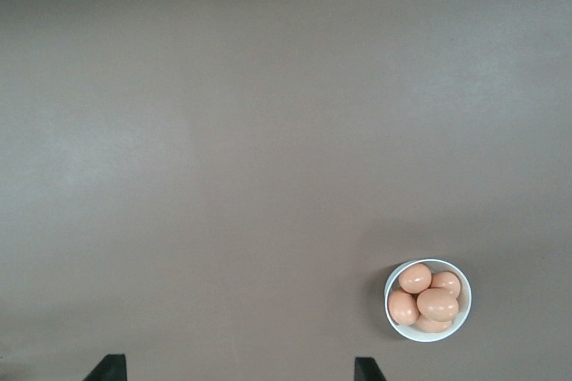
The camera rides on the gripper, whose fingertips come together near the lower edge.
[request] Does reaching the bowl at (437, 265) mean moving the hand left or right?
a: right
b: left
[reply] a: right
[request] What is the remaining forward travel for the fingers to reach the tan-orange egg at (437, 303)?
a: 32.8 cm
b: 96.1 cm
c: 56.1 cm
[reply] a: 32.8 cm
[request] With respect to the gripper, is the tan-orange egg at (437, 303) located on the left or on the right?
a: left
b: right
[reply] b: right
[request] How far forward, along the gripper's axis, is the bowl from the tips of the jaws?
a: 37.1 cm
b: 20.1 cm
[reply] a: 37.1 cm
